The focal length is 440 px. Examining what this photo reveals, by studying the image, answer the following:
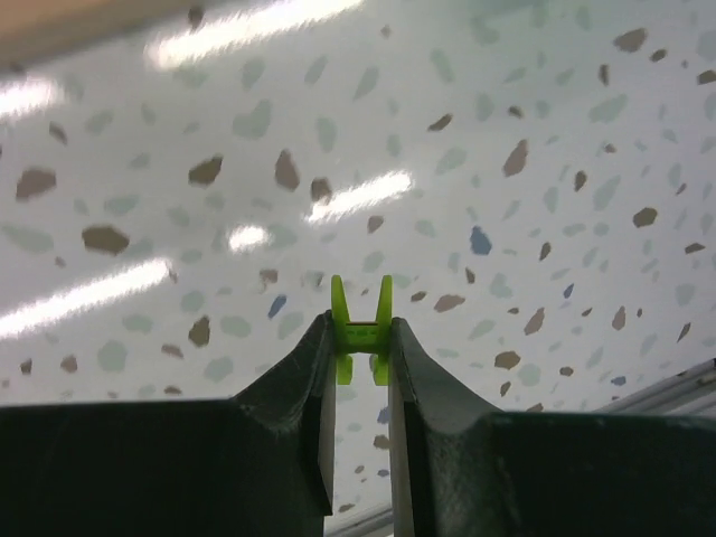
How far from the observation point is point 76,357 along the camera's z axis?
9.50 inches

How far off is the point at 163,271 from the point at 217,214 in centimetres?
4.3

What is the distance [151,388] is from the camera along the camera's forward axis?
0.854ft

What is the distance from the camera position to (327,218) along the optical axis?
245 millimetres

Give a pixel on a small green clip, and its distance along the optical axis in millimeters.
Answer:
(363, 337), 138 millimeters

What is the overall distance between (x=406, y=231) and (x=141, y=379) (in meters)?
0.179

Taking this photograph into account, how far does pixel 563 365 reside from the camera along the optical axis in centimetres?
33.8

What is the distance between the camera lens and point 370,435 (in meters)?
0.318

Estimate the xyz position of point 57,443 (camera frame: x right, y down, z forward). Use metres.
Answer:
(-0.023, 0.012, 0.032)

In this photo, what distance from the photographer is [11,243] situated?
21.1 cm

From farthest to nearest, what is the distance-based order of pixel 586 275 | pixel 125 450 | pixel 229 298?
pixel 586 275
pixel 229 298
pixel 125 450

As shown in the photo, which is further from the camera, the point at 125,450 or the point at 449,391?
the point at 449,391

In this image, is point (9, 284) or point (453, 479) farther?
point (9, 284)

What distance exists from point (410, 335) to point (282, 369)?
4.1cm

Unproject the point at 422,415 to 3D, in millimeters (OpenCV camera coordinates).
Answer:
(9, 22, 70)

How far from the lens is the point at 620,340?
0.343 metres

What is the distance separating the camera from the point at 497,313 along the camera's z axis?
0.302 m

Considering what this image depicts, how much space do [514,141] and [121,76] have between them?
0.204 m
